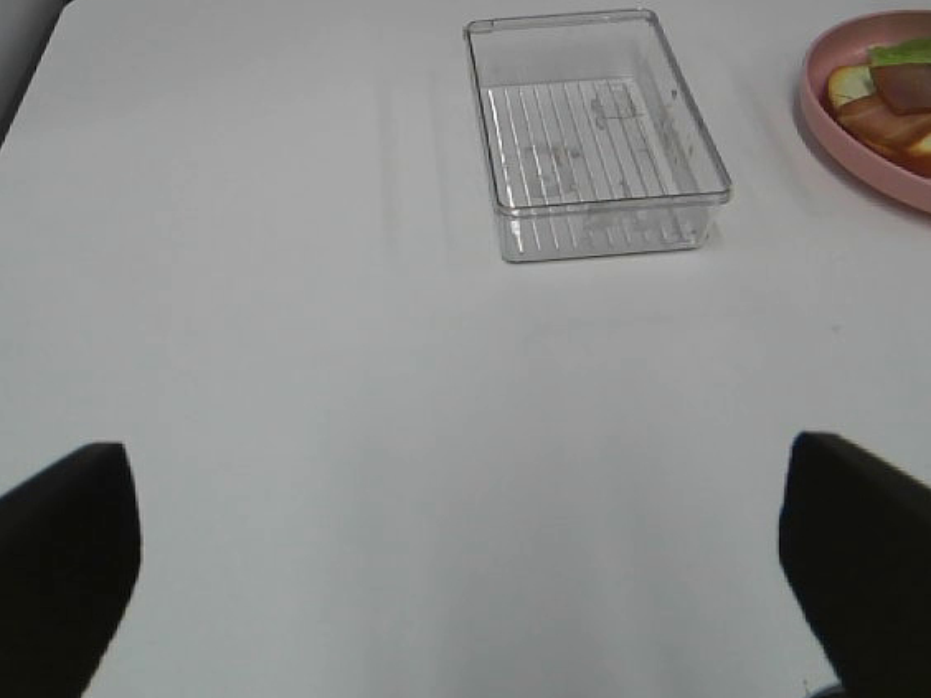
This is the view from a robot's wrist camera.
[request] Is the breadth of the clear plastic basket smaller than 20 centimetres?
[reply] Yes
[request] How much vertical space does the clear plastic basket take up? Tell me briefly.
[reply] The clear plastic basket rises 4 centimetres from the work surface.
